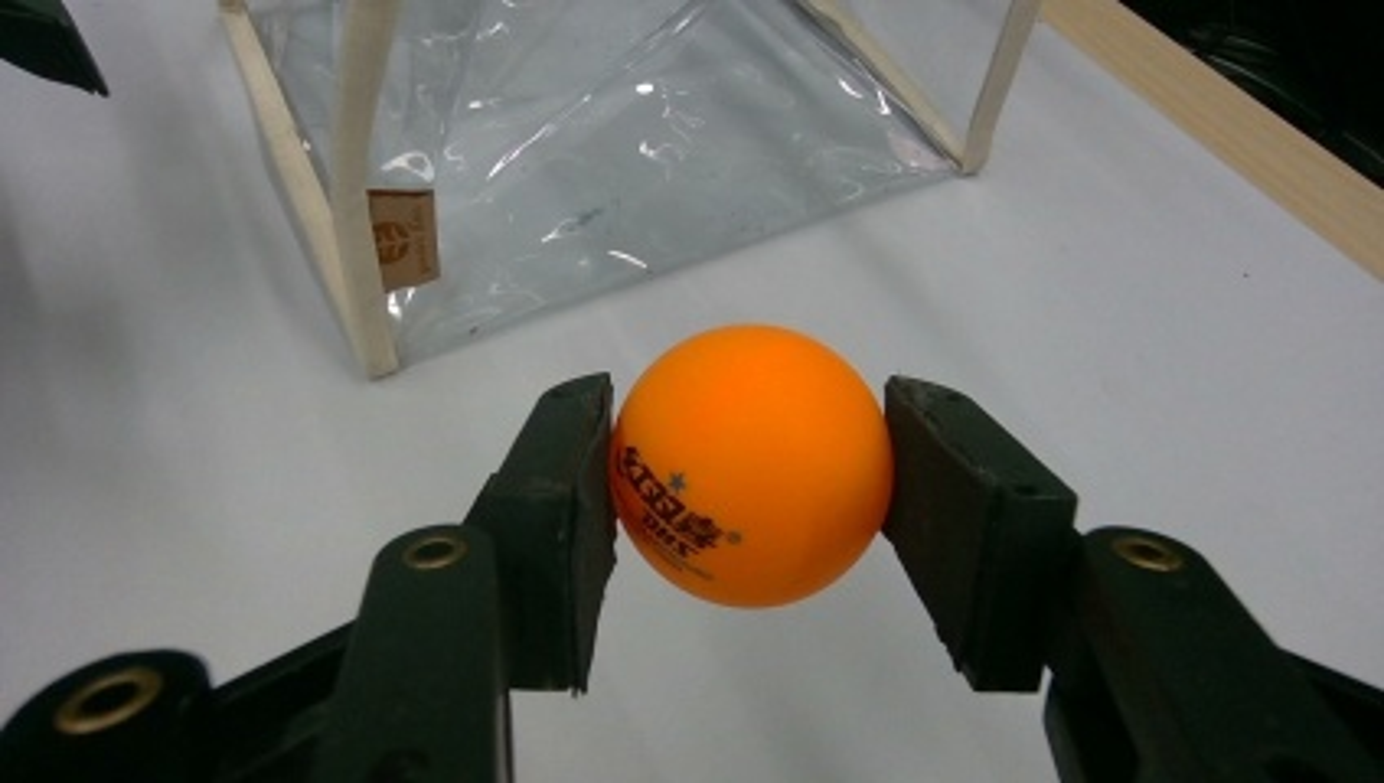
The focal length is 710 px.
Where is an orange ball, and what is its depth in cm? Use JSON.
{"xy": [752, 458], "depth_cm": 7.3}
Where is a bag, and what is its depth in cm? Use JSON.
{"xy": [536, 151], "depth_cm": 27.8}
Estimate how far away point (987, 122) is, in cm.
27.6
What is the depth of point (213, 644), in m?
0.177
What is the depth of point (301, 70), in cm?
28.5
